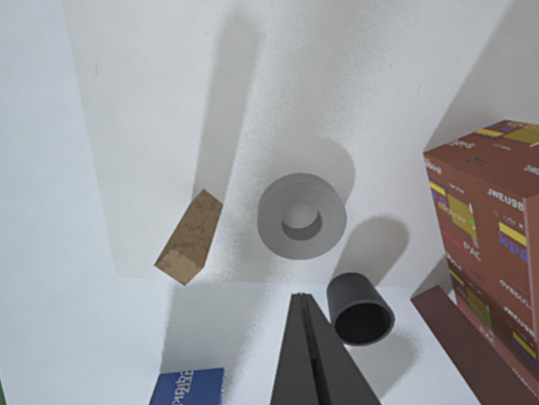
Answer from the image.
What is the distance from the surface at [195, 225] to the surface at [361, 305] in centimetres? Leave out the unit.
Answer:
18.6
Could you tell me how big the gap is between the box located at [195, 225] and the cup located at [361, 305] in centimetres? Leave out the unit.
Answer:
12.1
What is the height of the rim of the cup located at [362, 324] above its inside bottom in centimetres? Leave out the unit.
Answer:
3.4
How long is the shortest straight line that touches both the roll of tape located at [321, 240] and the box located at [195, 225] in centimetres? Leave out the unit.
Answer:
2.8
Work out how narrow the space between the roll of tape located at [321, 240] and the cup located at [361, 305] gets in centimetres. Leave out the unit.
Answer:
4.1
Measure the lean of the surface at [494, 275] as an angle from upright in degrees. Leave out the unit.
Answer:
0
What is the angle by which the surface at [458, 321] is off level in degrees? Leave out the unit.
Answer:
90
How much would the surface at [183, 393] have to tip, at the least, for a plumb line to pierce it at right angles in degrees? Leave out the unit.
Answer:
90
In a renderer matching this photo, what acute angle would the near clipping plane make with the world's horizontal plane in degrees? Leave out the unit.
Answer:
26
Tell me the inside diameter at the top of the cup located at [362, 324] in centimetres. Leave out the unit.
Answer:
4.7
